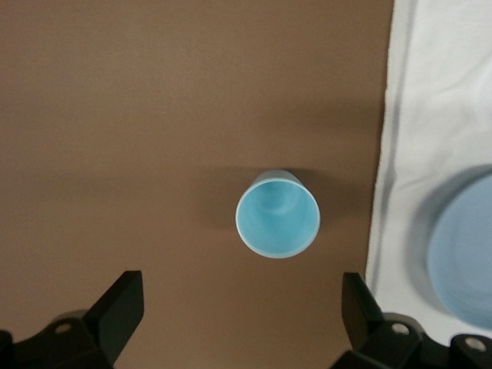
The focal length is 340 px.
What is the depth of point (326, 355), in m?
0.41
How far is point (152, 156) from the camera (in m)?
0.38
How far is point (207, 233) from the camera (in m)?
0.39
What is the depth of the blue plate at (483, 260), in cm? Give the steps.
Real size ≈ 17.6 cm
Opposite edges: (483, 177), (483, 328)
Apparent size = 328 − 177 = 151 px
Distance = focal length × real size / apparent size = 340 × 17.6 / 151 = 39.6 cm
